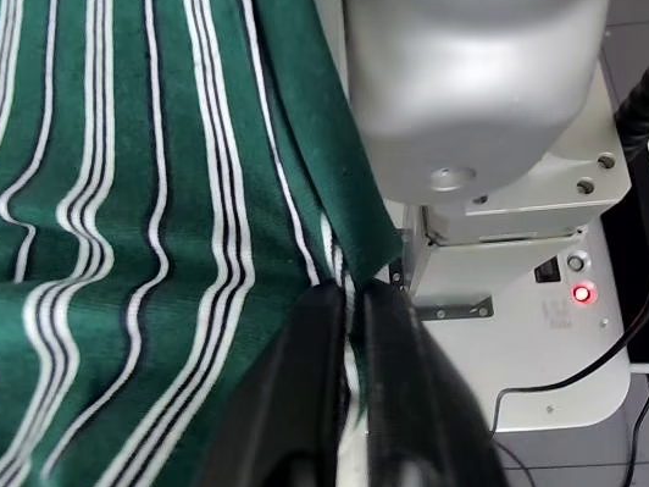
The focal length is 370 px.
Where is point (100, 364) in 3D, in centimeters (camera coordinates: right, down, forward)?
(-5.3, 2.9, 8.9)

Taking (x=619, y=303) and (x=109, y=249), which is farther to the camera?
(x=619, y=303)

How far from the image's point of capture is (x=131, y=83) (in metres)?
0.12

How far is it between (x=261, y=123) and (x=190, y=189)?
28mm

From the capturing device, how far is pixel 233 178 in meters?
0.10

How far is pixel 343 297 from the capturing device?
8.1 cm

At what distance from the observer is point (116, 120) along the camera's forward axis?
122 mm

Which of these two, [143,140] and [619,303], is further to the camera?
[619,303]

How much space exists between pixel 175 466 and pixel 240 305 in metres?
0.04

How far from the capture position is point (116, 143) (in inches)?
4.75

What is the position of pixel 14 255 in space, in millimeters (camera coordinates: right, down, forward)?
(-88, 4, 109)

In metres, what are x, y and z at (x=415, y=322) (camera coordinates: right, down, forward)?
(0.018, 0.016, 0.072)

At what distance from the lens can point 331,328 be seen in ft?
0.23

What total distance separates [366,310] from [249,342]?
3.2 cm

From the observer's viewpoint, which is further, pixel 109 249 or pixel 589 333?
pixel 589 333

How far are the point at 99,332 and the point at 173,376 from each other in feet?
0.06

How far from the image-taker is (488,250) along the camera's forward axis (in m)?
0.26

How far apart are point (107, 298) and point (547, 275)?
624 mm

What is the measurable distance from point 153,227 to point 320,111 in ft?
0.18

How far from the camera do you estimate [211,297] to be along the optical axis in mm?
92

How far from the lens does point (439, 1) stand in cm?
11.0
